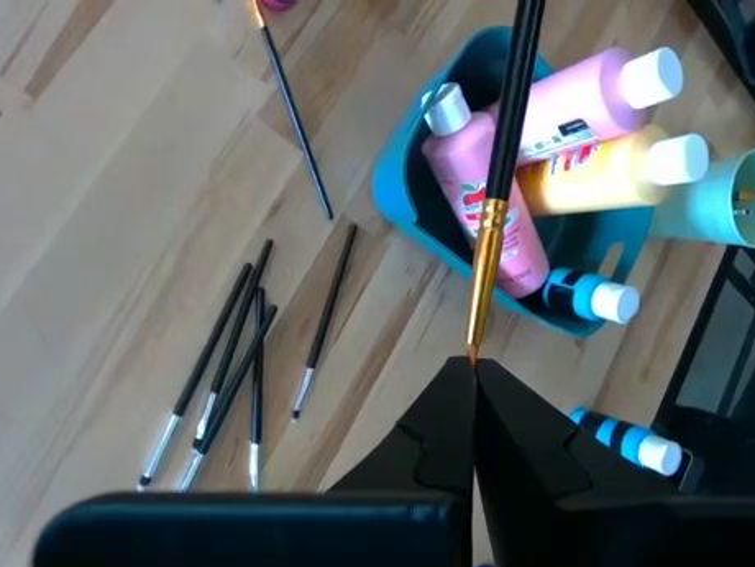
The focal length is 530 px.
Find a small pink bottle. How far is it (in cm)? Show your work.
Location: (593, 101)
Opposite edges: (584, 59), (608, 138)
Span in the image = √((608 − 584)² + (138 − 59)²) = 83 px
Actual span ≈ 4.7 cm
Depth = focal length × actual span / span in the image = 530 × 4.7 / 83 = 30.0 cm
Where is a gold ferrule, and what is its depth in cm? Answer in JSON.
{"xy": [494, 206], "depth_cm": 10.8}
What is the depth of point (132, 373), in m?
0.317
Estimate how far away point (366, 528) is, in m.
0.034
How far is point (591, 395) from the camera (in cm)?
51.5
